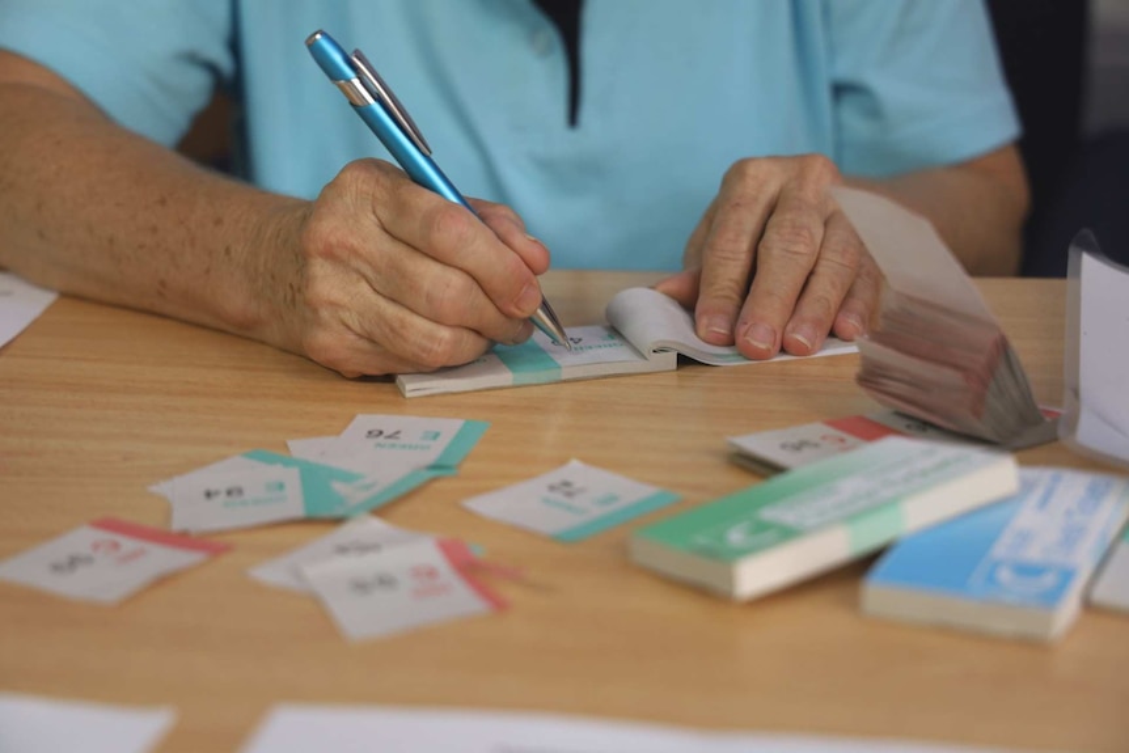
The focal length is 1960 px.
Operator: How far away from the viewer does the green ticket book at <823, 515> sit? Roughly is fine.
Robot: About 0.54 meters
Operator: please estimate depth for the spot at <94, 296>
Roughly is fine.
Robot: About 0.83 meters
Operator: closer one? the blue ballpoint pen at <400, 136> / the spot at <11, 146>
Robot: The blue ballpoint pen at <400, 136>
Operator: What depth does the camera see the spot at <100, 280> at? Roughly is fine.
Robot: About 0.82 meters
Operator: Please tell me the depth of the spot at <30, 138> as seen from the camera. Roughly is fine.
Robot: About 0.87 meters
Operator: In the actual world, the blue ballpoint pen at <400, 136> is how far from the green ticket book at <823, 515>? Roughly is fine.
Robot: About 0.24 meters
